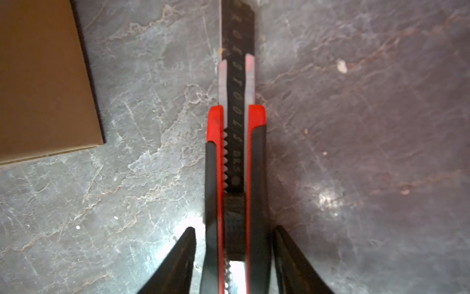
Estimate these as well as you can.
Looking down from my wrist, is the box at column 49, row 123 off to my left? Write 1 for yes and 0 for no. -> 1
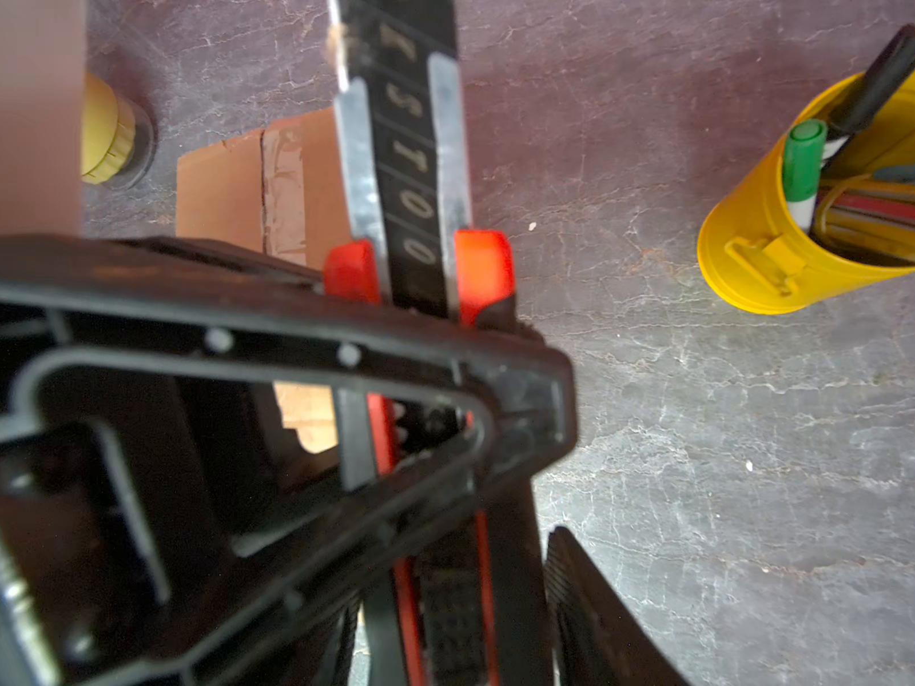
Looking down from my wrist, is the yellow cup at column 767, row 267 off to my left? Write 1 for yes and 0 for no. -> 0
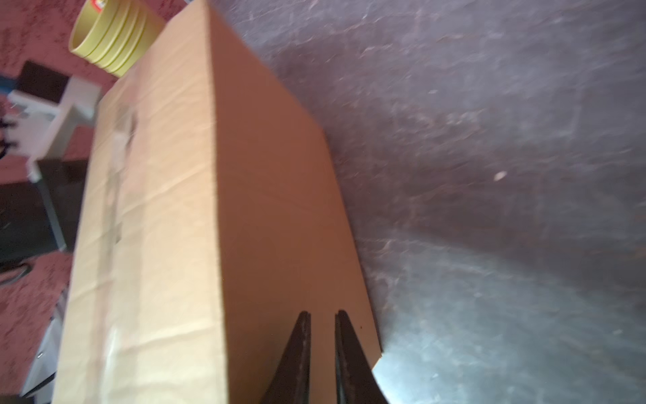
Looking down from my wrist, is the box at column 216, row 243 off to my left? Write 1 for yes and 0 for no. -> 1
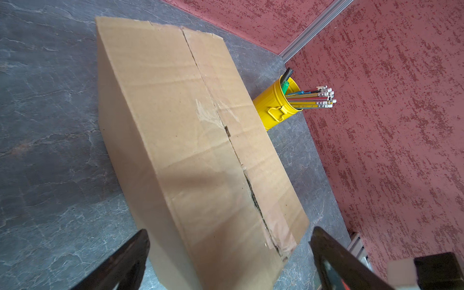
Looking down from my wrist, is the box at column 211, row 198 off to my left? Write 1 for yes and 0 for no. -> 1
